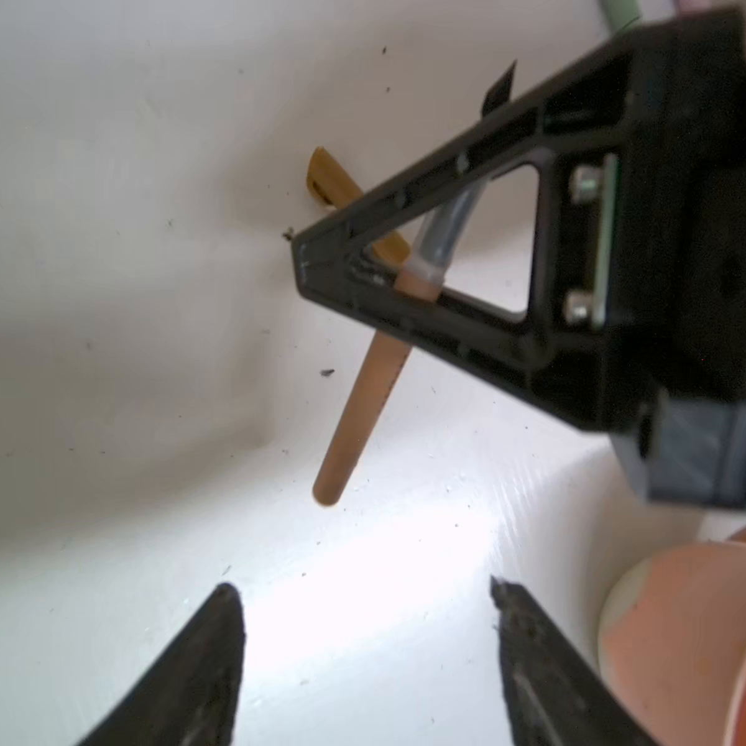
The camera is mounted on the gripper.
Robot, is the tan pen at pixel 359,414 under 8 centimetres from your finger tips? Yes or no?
Yes.
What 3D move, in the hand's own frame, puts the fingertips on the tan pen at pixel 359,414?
0.3 centimetres left; 2.2 centimetres up; 4.4 centimetres forward.
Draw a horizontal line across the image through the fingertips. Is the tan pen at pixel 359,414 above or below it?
Above.
